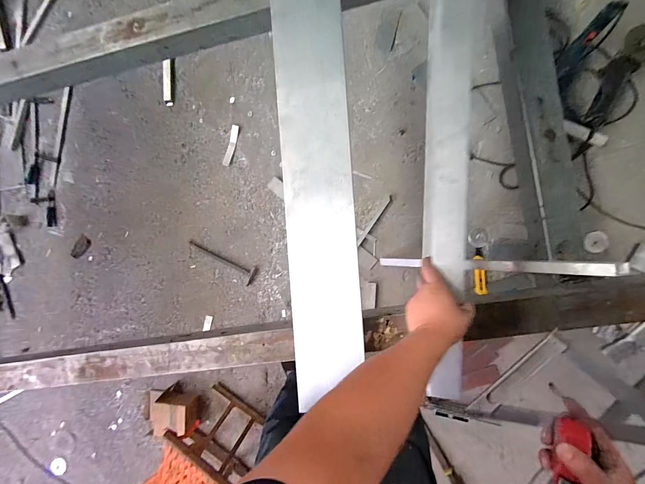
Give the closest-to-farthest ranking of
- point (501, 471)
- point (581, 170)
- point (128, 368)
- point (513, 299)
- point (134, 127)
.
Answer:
point (513, 299) → point (128, 368) → point (581, 170) → point (501, 471) → point (134, 127)

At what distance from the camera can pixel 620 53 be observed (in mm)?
912

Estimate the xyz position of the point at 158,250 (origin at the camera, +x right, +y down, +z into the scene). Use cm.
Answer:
(-69.6, 3.5, 123.1)

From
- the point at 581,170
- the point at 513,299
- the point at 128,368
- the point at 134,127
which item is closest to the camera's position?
the point at 513,299

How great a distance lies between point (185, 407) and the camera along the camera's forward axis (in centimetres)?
113.2

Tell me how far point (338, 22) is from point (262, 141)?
600mm

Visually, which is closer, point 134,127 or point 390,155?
point 390,155

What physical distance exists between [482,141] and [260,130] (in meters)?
0.814

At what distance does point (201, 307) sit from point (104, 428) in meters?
0.744

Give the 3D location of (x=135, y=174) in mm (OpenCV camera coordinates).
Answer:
(-820, -295, 1270)

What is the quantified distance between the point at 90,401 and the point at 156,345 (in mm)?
924

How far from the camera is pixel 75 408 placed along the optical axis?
1.290 metres

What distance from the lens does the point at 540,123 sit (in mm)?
665

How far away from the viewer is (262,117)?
1133 millimetres

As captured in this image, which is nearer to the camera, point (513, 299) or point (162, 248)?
point (513, 299)

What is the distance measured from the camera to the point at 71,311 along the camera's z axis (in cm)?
131.7

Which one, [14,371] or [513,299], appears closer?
[513,299]

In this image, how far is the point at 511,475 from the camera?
1.061 m

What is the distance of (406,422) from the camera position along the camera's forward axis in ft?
1.087

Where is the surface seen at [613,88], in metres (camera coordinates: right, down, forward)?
(0.906, -0.479, 0.900)

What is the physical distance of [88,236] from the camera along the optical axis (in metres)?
1.299

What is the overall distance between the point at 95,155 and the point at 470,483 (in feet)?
6.691

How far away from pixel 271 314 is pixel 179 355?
0.449 meters
